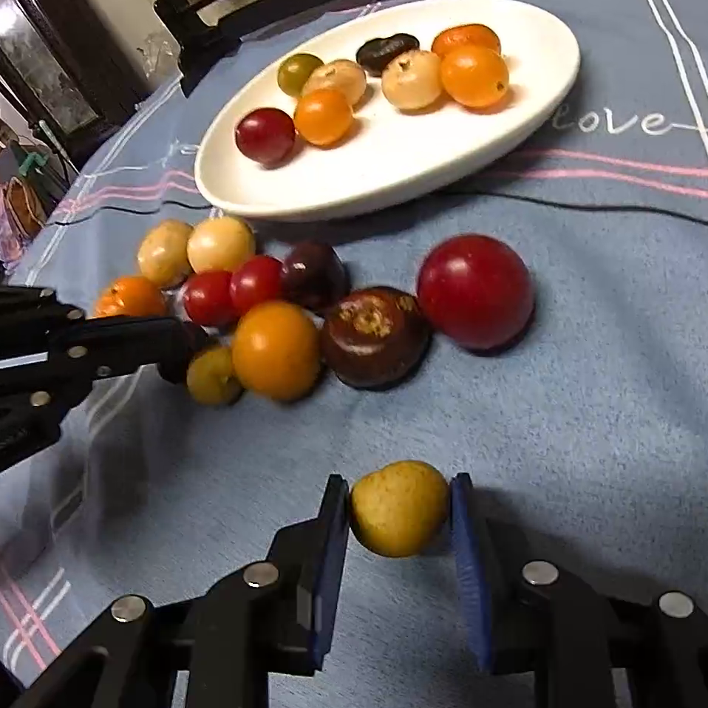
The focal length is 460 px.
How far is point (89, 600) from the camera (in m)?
0.171
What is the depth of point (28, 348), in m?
0.147
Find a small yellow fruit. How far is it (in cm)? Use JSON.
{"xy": [399, 508], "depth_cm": 10.6}
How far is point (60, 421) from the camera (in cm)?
12.1
